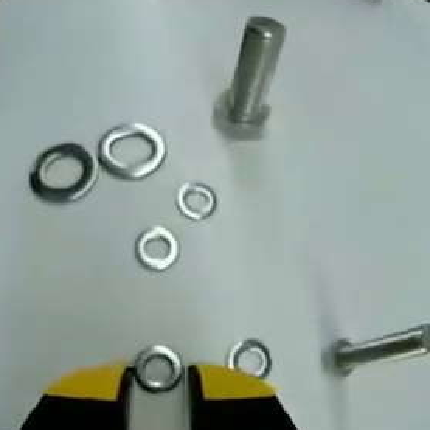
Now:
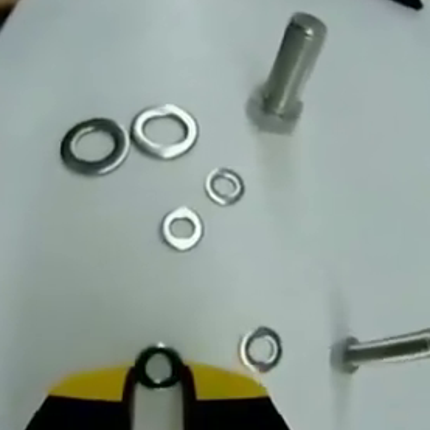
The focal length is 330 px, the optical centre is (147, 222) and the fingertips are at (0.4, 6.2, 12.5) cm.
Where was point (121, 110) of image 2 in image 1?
[88, 133]
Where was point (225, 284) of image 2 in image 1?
[207, 299]
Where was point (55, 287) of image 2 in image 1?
[37, 317]
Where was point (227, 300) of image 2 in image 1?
[211, 313]
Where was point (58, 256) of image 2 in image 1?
[37, 286]
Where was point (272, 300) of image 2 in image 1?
[258, 309]
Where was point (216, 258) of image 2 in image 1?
[196, 274]
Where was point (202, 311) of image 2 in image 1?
[187, 328]
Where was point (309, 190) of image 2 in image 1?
[284, 194]
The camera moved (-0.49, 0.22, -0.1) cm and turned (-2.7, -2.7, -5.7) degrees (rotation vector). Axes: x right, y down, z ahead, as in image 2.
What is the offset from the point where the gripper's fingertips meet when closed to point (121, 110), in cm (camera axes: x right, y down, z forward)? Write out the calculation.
Same point in image 1: (88, 133)
Lens distortion: small
With the camera's turn undone = (88, 133) rotated by (2.7, 2.7, 5.7) degrees = (113, 112)
Shift in x = 113 - 121 = -8 px, too small to triangulate
Depth ≈ 17.8 cm
Right of the camera ≈ -1.4 cm
Down from the camera ≈ -6.3 cm
From the fingertips = (right, down, depth) - fingertips = (-1.4, -6.3, 17.8) - (0.4, 6.2, 12.5) = (-1.8, -12.5, 5.3) cm
Would the fingertips close on that exact spot? no
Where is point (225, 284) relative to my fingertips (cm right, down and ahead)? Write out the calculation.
Same point in image 1: (207, 299)
Lens distortion: too large to triangulate
Depth ≈ 13.8 cm
Right of the camera ≈ 3.4 cm
Down from the camera ≈ 2.7 cm
From the fingertips = (right, down, depth) - fingertips = (3.4, 2.7, 13.8) - (0.4, 6.2, 12.5) = (3.0, -3.5, 1.3) cm
Would the fingertips close on that exact spot? no
